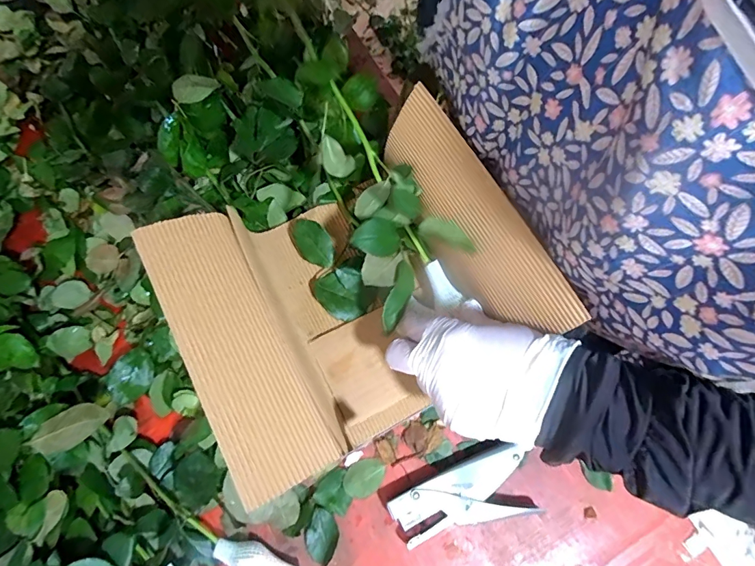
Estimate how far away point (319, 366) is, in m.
0.30
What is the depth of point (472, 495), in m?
0.43
